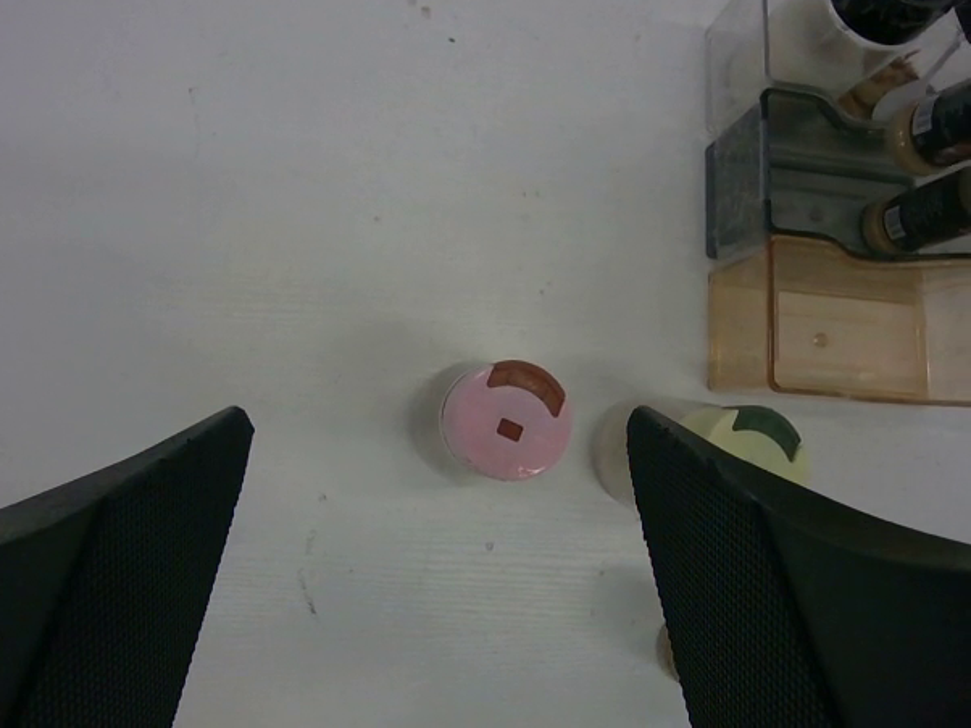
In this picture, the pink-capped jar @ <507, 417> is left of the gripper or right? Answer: Right, as far as I can tell.
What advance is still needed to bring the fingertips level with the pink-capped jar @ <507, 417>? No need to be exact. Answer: Still 0.06 meters.
